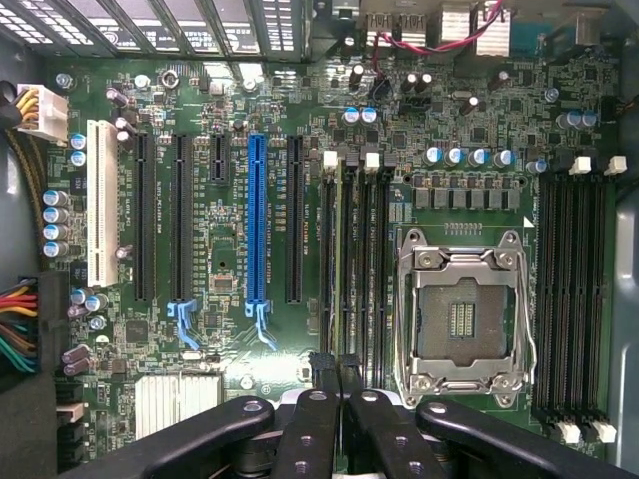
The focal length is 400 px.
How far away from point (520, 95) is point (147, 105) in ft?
0.691

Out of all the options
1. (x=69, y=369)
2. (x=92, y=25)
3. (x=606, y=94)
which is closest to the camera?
(x=92, y=25)

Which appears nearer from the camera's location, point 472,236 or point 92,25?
point 92,25

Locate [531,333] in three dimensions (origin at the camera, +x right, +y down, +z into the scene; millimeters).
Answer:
(123, 55, 226)

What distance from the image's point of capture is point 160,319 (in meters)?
0.219

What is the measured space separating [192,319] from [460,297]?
0.152m

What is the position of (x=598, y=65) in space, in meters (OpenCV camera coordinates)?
(0.162, -0.101, 0.227)

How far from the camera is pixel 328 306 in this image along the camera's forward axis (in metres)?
0.221

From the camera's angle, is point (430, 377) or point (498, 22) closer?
point (498, 22)

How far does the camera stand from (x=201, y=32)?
0.190m

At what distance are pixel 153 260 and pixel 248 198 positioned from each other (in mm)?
63

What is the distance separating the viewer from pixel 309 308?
0.729 ft

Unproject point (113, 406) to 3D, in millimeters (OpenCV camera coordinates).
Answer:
(-116, 94, 219)

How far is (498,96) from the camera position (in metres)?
0.224

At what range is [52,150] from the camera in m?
0.214

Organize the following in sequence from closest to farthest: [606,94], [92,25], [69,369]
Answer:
1. [92,25]
2. [69,369]
3. [606,94]

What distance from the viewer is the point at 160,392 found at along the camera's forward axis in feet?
0.694

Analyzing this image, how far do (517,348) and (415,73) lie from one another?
16.6 cm

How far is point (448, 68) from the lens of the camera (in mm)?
223

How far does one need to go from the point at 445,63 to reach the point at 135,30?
0.163 m

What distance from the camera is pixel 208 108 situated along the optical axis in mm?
218

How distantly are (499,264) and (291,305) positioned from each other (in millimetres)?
119

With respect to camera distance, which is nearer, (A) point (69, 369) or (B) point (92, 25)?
(B) point (92, 25)
